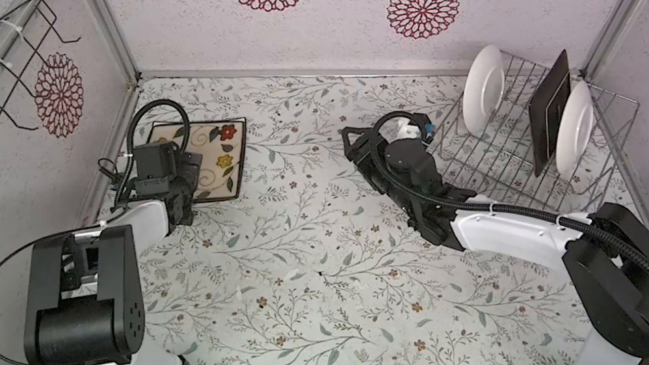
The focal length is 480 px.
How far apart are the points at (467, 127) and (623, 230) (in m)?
0.566
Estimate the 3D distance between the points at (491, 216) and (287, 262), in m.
0.457
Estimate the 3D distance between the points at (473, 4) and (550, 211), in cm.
49.3
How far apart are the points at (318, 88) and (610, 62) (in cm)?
73.7
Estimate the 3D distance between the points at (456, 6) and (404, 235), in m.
0.549
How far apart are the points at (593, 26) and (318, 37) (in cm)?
67.2
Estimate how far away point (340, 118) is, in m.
1.151
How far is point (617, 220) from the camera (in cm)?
50.3
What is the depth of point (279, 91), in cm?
120.7
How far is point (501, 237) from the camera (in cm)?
59.0
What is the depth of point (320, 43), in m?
1.215
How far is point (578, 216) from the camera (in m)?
0.531
